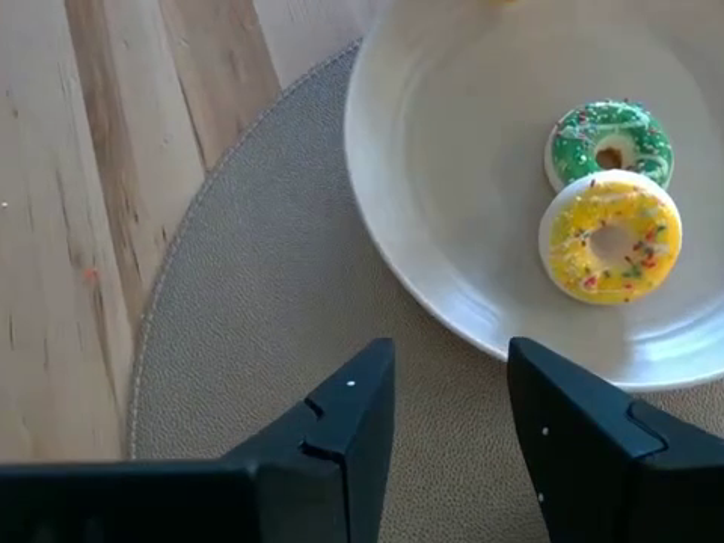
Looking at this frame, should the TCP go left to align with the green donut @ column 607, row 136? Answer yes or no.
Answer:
No
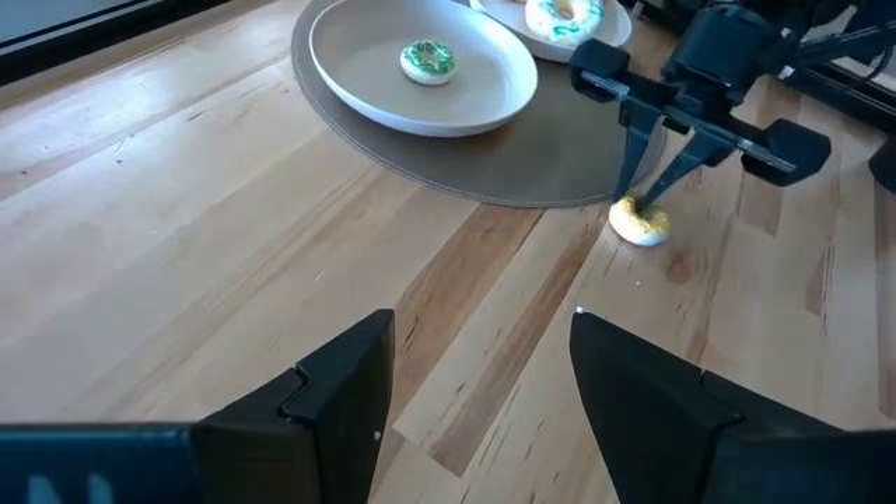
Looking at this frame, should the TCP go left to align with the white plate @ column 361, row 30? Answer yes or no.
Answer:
Yes
